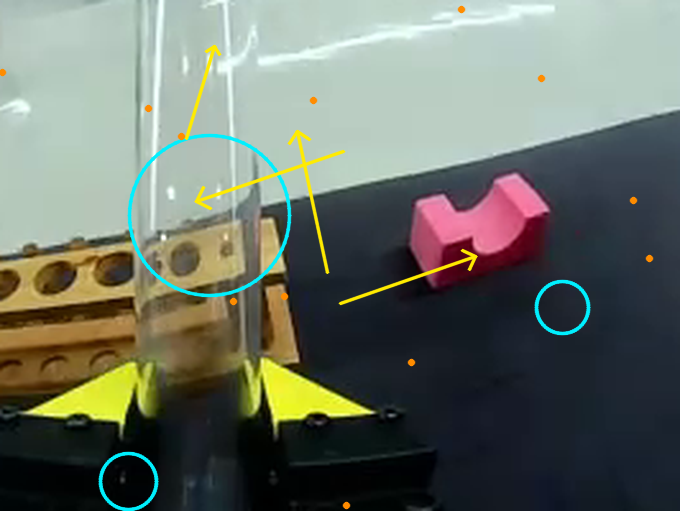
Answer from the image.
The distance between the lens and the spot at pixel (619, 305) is 12 inches.
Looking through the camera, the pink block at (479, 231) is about 13 inches away.
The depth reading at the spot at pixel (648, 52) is 93 inches.
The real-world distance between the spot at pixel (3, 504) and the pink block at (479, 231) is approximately 12 inches.
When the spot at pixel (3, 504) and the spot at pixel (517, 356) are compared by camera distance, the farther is the spot at pixel (517, 356).
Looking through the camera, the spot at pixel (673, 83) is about 84 inches away.
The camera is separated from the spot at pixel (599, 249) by 14 inches.
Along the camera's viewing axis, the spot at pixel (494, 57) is 91 inches out.
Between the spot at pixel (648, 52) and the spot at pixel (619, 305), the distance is 107 inches.
